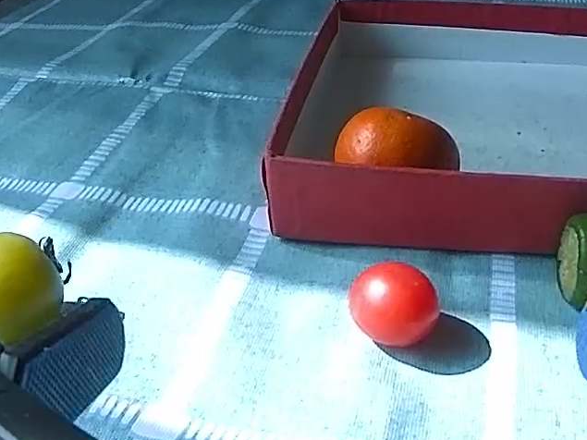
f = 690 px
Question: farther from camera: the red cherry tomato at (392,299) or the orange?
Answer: The orange

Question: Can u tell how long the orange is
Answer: 0.041m

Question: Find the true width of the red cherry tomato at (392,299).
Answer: 0.027m

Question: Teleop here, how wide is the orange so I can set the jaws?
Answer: 0.020m

